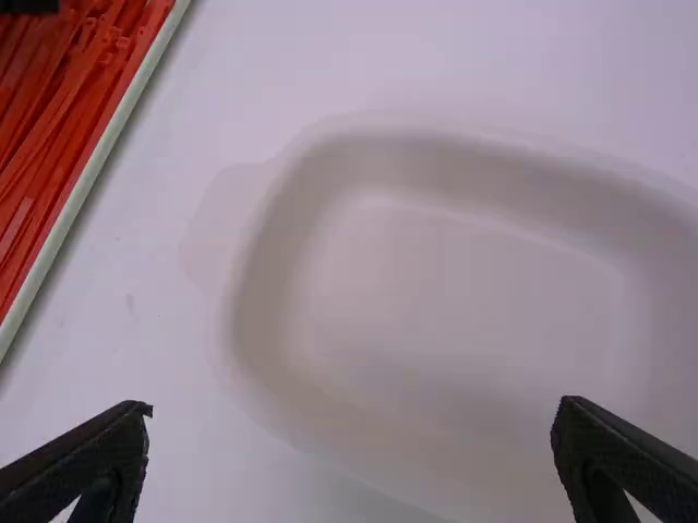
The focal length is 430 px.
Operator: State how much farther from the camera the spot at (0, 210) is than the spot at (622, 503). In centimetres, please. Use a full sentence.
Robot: The depth of the spot at (0, 210) exceeds that of the spot at (622, 503) by 16.3 centimetres.
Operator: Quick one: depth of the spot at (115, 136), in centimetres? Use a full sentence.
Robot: The z-distance from the camera to the spot at (115, 136) is 25.5 centimetres.
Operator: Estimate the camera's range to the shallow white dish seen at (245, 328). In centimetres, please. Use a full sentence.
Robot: From the lens, the shallow white dish seen at (245, 328) is about 18.3 centimetres away.
